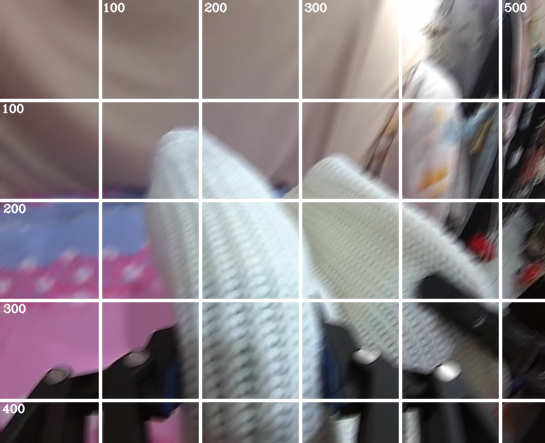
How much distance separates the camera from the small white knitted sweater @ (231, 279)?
About 91 mm

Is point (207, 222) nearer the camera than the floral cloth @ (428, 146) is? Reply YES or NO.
YES

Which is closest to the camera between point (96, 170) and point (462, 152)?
Point (96, 170)

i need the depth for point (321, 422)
About 74 mm

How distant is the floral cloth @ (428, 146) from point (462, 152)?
About 115 mm

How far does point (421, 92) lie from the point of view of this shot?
About 644 mm

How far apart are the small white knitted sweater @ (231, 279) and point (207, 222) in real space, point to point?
About 27 mm

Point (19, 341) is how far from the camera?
About 296 mm

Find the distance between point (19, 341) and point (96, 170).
About 419 mm

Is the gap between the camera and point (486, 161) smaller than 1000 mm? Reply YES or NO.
YES

